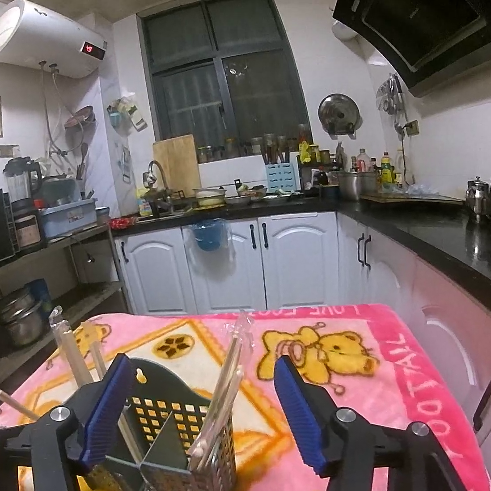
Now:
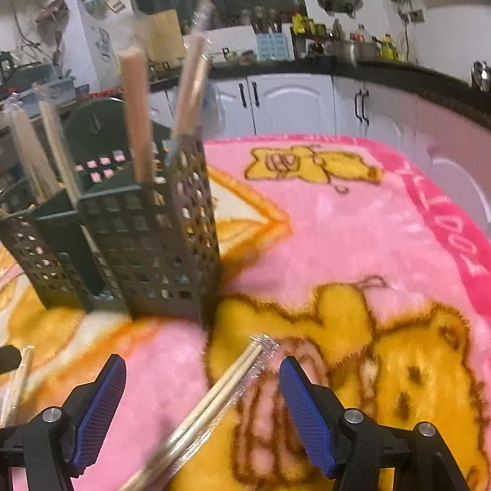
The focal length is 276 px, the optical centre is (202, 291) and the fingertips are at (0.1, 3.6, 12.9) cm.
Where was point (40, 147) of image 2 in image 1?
[82, 356]
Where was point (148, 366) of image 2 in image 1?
out of view
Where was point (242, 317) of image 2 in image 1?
out of view
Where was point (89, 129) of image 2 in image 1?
[137, 378]
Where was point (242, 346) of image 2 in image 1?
out of view
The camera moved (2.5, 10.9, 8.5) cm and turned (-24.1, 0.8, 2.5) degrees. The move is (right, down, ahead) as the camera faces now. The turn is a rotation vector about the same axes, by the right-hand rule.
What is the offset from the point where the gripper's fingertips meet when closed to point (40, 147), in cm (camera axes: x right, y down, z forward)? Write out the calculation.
Match in image 1: (82, 356)
Lens distortion: too large to triangulate
Estimated depth ≈ 20.0 cm
Right of the camera ≈ -15.3 cm
Down from the camera ≈ -13.6 cm
Offset = (right, down, depth) − fingertips = (-15.3, -13.6, 20.0) − (0.1, 3.6, 12.9) = (-15.4, -17.2, 7.1) cm
Between the fingers? no
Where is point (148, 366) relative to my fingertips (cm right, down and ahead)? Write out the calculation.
Match in image 1: out of view, so can't triangulate
Estimated depth ≈ 18.3 cm
Right of the camera ≈ -3.8 cm
Down from the camera ≈ 5.2 cm
Offset = (right, down, depth) − fingertips = (-3.8, 5.2, 18.3) − (0.1, 3.6, 12.9) = (-3.9, 1.6, 5.4) cm
Between the fingers? no
